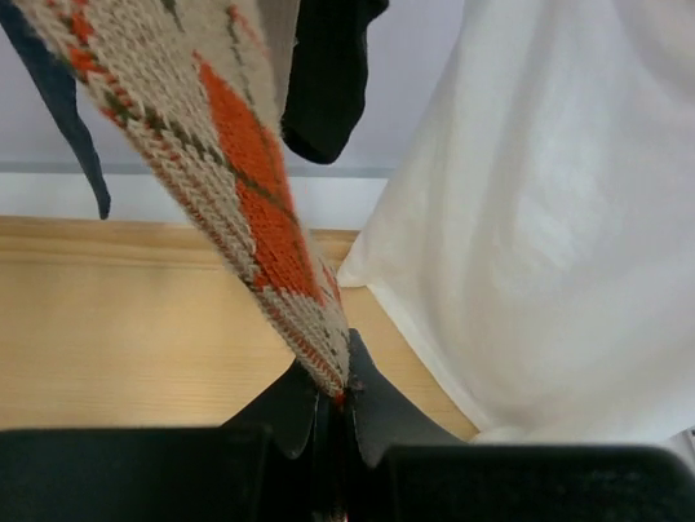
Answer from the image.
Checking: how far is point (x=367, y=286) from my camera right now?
48.7 cm
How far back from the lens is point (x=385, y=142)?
60.8 cm
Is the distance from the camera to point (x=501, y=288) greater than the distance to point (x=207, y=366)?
no
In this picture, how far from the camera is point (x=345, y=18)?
23.5 cm
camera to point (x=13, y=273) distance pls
44.2 cm
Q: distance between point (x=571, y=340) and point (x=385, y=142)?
37.1 cm
